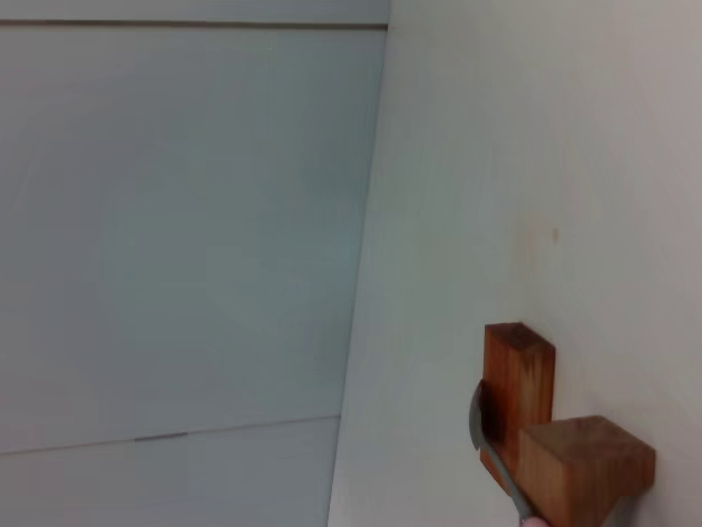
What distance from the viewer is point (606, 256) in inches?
8.77

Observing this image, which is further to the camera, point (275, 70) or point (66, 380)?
point (66, 380)

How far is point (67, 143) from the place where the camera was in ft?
1.55

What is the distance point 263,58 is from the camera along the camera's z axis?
465 mm

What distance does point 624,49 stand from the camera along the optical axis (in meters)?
0.21

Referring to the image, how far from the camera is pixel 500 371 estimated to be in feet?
0.91

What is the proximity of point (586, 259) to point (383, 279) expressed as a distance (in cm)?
28.2

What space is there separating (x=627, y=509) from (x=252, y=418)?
0.50 m

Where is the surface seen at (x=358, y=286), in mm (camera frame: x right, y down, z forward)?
(6, 21, 596)

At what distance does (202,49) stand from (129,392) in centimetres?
32.5

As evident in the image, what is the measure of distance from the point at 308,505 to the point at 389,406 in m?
0.33

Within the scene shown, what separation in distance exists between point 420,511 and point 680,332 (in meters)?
0.29

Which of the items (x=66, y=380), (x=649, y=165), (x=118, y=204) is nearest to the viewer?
(x=649, y=165)

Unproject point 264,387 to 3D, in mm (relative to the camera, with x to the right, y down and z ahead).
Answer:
(-83, 120, 652)

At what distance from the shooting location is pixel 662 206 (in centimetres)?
19.4

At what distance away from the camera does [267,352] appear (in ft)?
2.05

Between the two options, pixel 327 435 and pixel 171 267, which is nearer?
pixel 171 267

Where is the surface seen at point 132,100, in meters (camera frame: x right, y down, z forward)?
(-0.149, -0.111, 0.464)

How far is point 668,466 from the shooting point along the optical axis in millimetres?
198

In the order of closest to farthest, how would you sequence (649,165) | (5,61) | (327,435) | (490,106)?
(649,165) < (490,106) < (5,61) < (327,435)

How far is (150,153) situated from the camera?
0.49 meters

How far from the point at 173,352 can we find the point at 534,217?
415 mm

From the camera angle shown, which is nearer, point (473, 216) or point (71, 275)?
point (473, 216)
